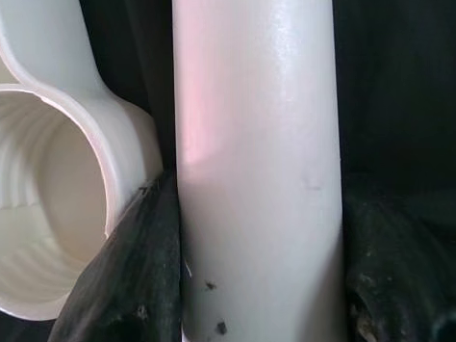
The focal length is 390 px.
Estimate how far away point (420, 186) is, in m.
0.091
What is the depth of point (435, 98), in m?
0.086
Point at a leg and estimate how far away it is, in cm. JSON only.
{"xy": [258, 165], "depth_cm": 7.3}
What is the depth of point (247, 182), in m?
0.074
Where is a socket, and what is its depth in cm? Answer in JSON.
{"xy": [23, 194], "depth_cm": 11.6}
